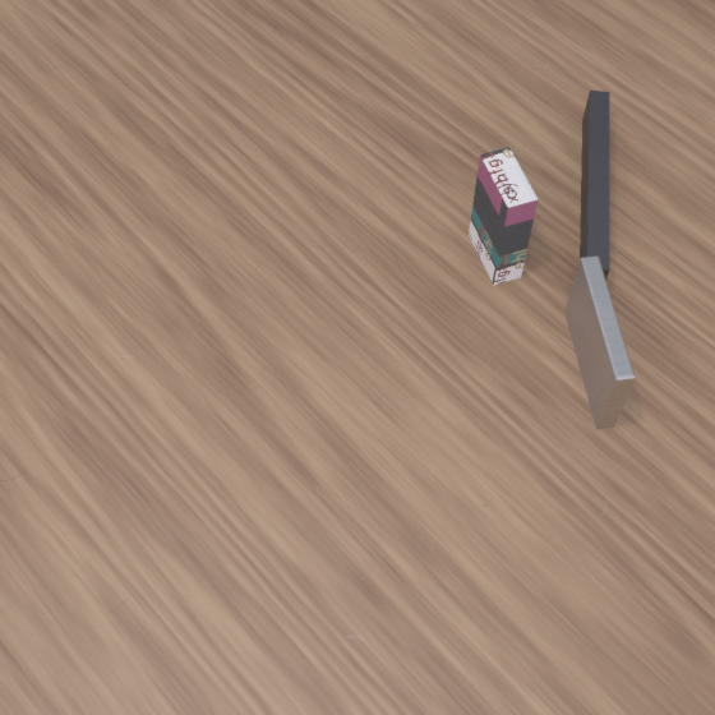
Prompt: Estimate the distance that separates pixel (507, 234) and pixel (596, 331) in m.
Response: 0.054 metres

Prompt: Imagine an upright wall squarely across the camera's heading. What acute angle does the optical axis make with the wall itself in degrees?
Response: 31°

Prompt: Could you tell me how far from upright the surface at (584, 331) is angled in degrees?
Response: 0°

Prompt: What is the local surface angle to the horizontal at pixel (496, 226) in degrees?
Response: 90°

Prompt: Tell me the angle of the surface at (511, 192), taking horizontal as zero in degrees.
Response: 1°

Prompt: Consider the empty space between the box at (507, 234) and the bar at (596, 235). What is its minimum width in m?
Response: 0.025 metres

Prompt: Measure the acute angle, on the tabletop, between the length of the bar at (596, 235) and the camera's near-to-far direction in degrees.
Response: 7°

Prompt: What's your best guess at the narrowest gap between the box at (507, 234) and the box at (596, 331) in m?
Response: 0.025 metres

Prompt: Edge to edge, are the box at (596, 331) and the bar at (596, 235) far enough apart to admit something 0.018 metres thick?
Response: No

